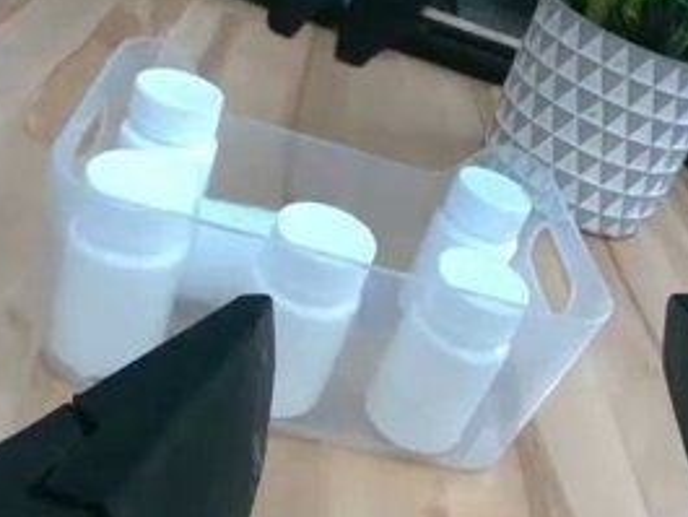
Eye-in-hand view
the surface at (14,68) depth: 47.7 centimetres
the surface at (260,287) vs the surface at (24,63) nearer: the surface at (260,287)
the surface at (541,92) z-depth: 52.0 centimetres
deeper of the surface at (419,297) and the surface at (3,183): the surface at (3,183)
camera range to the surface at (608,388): 40.5 centimetres
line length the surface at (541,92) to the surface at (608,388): 20.3 centimetres
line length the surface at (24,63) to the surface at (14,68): 1.2 centimetres
